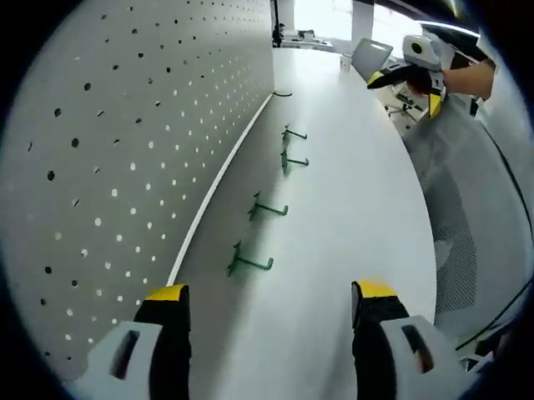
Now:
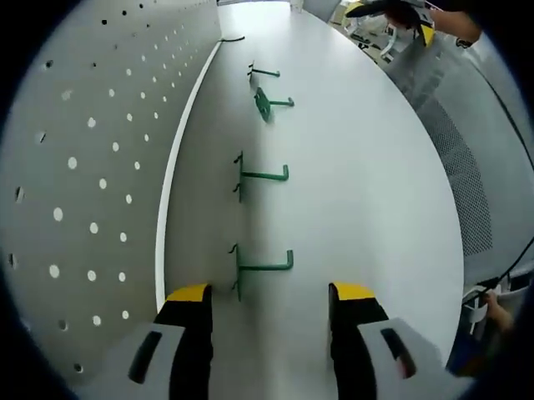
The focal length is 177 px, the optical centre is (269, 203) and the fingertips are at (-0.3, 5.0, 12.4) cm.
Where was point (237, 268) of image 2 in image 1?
[235, 257]
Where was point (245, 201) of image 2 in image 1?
[253, 221]
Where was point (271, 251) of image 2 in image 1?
[260, 255]
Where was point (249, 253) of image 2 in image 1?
[246, 251]
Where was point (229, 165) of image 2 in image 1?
[250, 197]
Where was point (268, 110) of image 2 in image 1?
[286, 166]
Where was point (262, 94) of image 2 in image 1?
[285, 153]
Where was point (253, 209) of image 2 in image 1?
[257, 227]
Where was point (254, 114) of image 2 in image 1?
[278, 167]
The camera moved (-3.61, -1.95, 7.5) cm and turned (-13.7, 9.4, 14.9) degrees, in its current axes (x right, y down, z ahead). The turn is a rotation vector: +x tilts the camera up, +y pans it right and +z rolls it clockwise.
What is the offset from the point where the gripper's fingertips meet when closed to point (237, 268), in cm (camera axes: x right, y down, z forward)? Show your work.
Same point in image 1: (235, 257)
Lens distortion: small
Corrected for the turn = (235, 257) rotated by (13.7, -9.4, -14.9) degrees = (216, 225)
Disparity in y = 225 − 268 = -43 px
Pixels from centre = 225 − 203 = 22 px
Depth = (focal length × move down − pixels from centre × move ahead) ÷ disparity = (177 × (-1.95) − 22 × 7.5) ÷ (-43) = (-345.15 − 165) ÷ (-43) = -510.15 ÷ (-43) = 11.9 cm
Right of the camera ≈ -2.2 cm
Down from the camera ≈ 4.6 cm
Offset = (right, down, depth) − fingertips = (-2.2, 4.6, 11.9) − (-0.3, 5.0, 12.4) = (-1.9, -0.4, -0.5) cm
Between the fingers? yes
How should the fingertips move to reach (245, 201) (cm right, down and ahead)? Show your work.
Same point in image 1: (253, 221)
Lens distortion: small
Corrected for the turn = (253, 221) rotated by (13.7, -9.4, -14.9) degrees = (223, 186)
Disparity in x = 223 − 245 = -22 px
Pixels from centre = 223 − 269 = -46 px
Depth = (focal length × move right − pixels from centre × move ahead) ÷ disparity = (177 × (-3.61) − (-46) × 7.5) ÷ (-22) = (-638.97 − (-345)) ÷ (-22) = -293.97 ÷ (-22) = 13.4 cm
Right of the camera = (x − centre x) × depth ÷ focal length = (245 − 269) × 13.4 ÷ 177 = -1.8 cm
Down from the camera = (y − centre y) × depth ÷ focal length = (201 − 203) × 13.4 ÷ 177 = -0.2 cm
Offset = (right, down, depth) − fingertips = (-1.8, -0.2, 13.4) − (-0.3, 5.0, 12.4) = (-1.5, -5.2, 1.0) cm
Between the fingers? no
